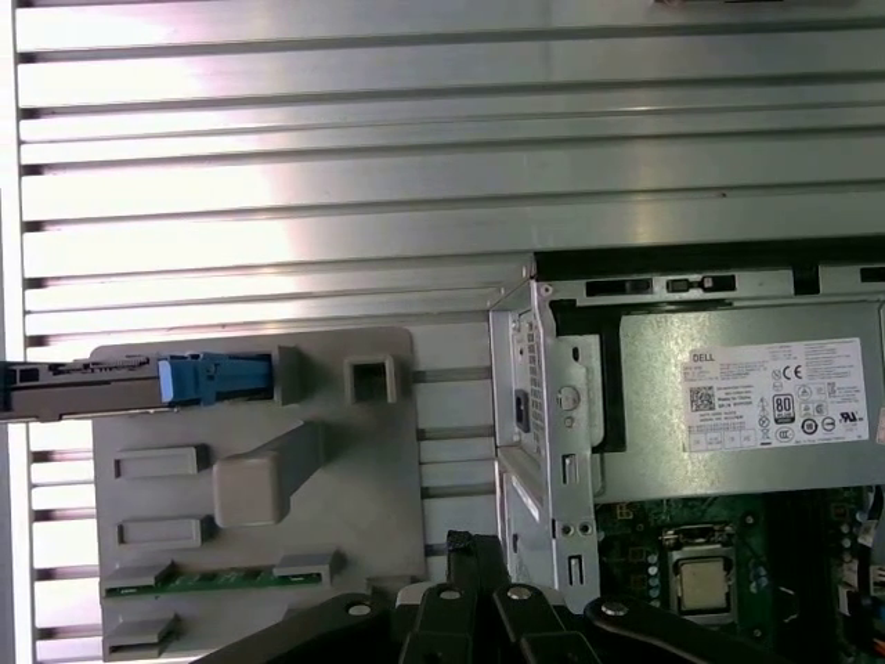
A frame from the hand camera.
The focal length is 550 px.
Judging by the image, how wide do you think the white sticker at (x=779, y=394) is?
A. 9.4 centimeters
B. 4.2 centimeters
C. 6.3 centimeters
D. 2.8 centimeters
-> B.
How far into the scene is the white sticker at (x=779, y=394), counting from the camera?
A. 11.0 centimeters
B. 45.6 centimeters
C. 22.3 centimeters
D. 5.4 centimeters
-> C.
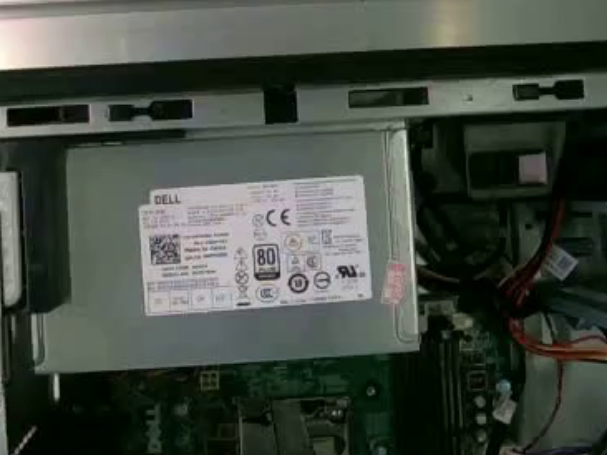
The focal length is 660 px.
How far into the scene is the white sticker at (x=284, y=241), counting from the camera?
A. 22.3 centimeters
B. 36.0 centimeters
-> A.
